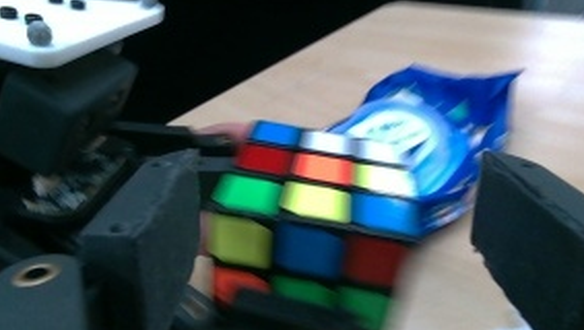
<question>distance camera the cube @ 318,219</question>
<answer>roughly 12.2 centimeters</answer>
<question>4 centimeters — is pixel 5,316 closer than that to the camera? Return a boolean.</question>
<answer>false</answer>
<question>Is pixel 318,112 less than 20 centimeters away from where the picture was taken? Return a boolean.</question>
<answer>false</answer>
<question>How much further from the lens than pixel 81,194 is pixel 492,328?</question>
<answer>roughly 7.2 centimeters</answer>
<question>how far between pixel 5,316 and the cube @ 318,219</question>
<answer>roughly 7.8 centimeters</answer>
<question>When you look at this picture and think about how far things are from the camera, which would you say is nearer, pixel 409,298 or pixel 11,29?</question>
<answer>pixel 11,29</answer>
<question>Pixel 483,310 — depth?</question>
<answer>roughly 22.4 centimeters</answer>
